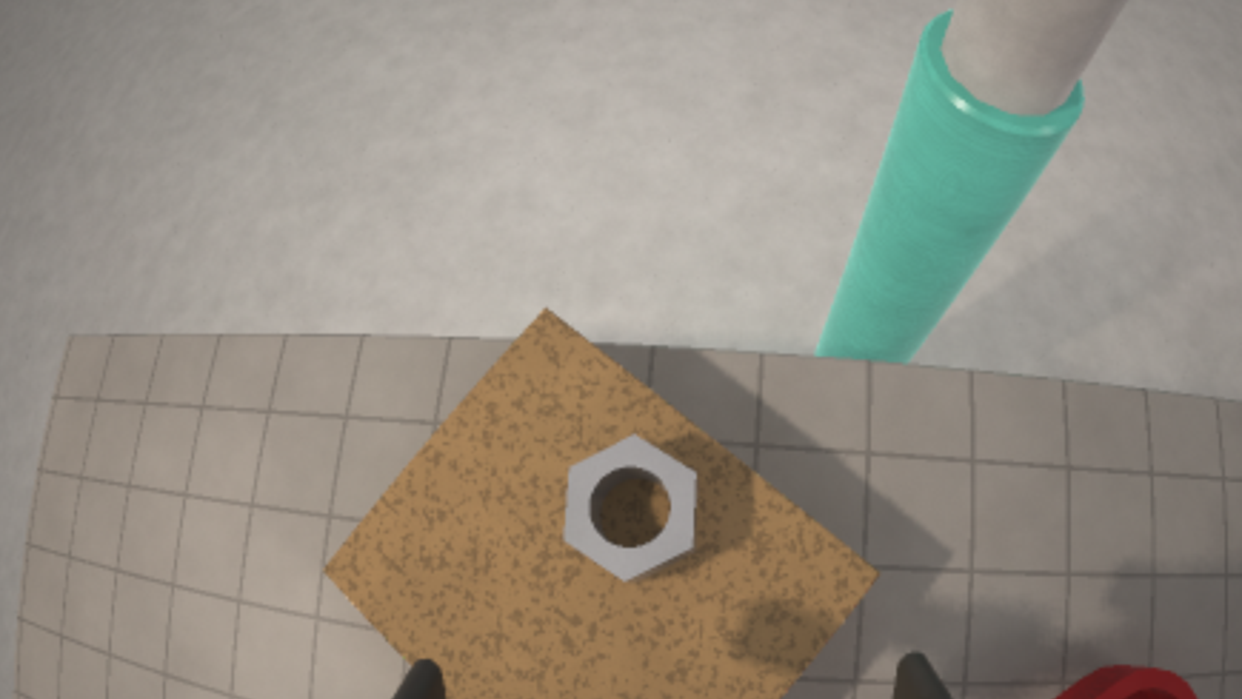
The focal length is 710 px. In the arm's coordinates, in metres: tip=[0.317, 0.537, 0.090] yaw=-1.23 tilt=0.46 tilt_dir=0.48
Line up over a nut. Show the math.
Nut: pixel (598, 486)
Going straight down, the gripper lands at: (685, 665)
Offset right in the image ≈ -0.025 m
Offset up in the image ≈ 0.056 m
Image right, in the arm's axes = (cos(yaw), sin(yaw)) = (cos(-1.23), sin(-1.23)) = (0.334, -0.942)
Image up, in the arm's axes = (-sin(yaw), cos(yaw)) = (0.942, 0.334)
Move = offset right × image right + offset up × image up = -0.025 × (0.334, -0.942) + 0.056 × (0.942, 0.334) = (0.044, 0.042) m
Target = tip + move = (0.317, 0.537) + (0.044, 0.042) = (0.361, 0.579) m
Distance to move = √(0.044² + 0.042²) = 0.061 m
Lined up to begin with (within 0.02 m)? 0.061 ≥ 0.02, so no
